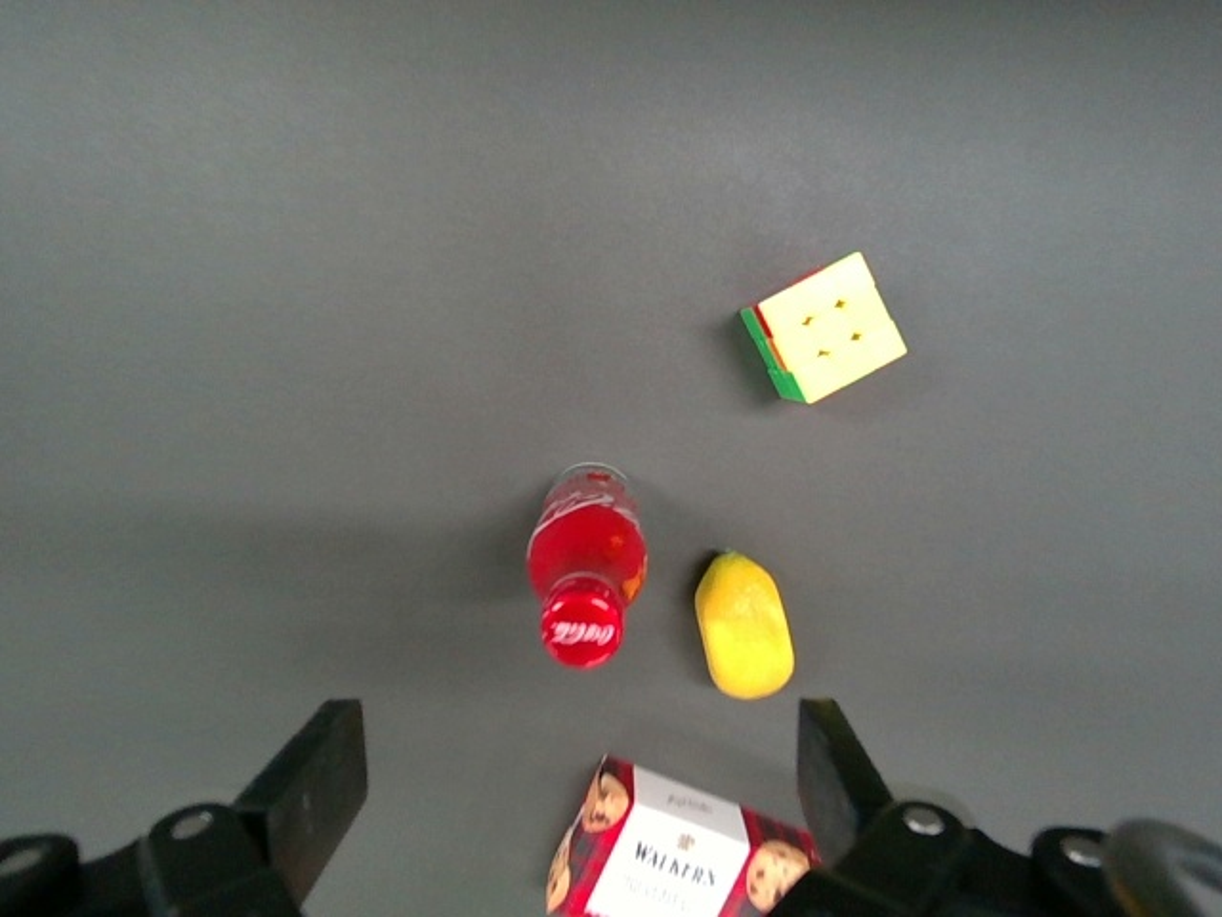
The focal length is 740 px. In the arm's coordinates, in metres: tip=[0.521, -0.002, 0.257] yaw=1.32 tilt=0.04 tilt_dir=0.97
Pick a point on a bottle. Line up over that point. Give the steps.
Bottle: pixel (587, 562)
Where the gripper would land: (584, 567)
Error right in the image ≈ 0.001 m
Error up in the image ≈ -0.005 m
Image right, in the arm's axes = (cos(yaw), sin(yaw)) = (cos(1.32), sin(1.32)) = (0.248, 0.969)
Image up, in the arm's axes = (-sin(yaw), cos(yaw)) = (-0.969, 0.248)
Move = error right × image right + error up × image up = 0.001 × (0.248, 0.969) + (-0.005) × (-0.969, 0.248) = (0.005, 0.000) m
Target = tip + move = (0.521, -0.002) + (0.005, 0.000) = (0.526, -0.002) m
Length of the move = √(0.005² + 0.000²) = 0.005 m
Lined up before moving (within 0.02 m)? 0.005 < 0.02, so yes
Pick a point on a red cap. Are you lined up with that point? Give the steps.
Red cap: pixel (583, 610)
Where the gripper would land: (584, 567)
Error right in the image ≈ 0.000 m
Error up in the image ≈ -0.009 m
Image right, in the arm's axes = (cos(yaw), sin(yaw)) = (cos(1.32), sin(1.32)) = (0.248, 0.969)
Image up, in the arm's axes = (-sin(yaw), cos(yaw)) = (-0.969, 0.248)
Move = error right × image right + error up × image up = 0.000 × (0.248, 0.969) + (-0.009) × (-0.969, 0.248) = (0.009, -0.002) m
Target = tip + move = (0.521, -0.002) + (0.009, -0.002) = (0.530, -0.004) m
Length of the move = √(0.009² + (-0.002)²) = 0.009 m
Lined up (within 0.02 m)? 0.009 < 0.02, so yes
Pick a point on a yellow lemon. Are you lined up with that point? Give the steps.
Yellow lemon: pixel (739, 612)
Where the gripper would land: (584, 567)
Error right in the image ≈ 0.080 m
Error up in the image ≈ -0.063 m
Image right, in the arm's axes = (cos(yaw), sin(yaw)) = (cos(1.32), sin(1.32)) = (0.248, 0.969)
Image up, in the arm's axes = (-sin(yaw), cos(yaw)) = (-0.969, 0.248)
Move = error right × image right + error up × image up = 0.080 × (0.248, 0.969) + (-0.063) × (-0.969, 0.248) = (0.081, 0.062) m
Target = tip + move = (0.521, -0.002) + (0.081, 0.062) = (0.602, 0.060) m
Length of the move = √(0.081² + 0.062²) = 0.102 m
Lined up (within 0.02 m)? 0.102 ≥ 0.02, so no
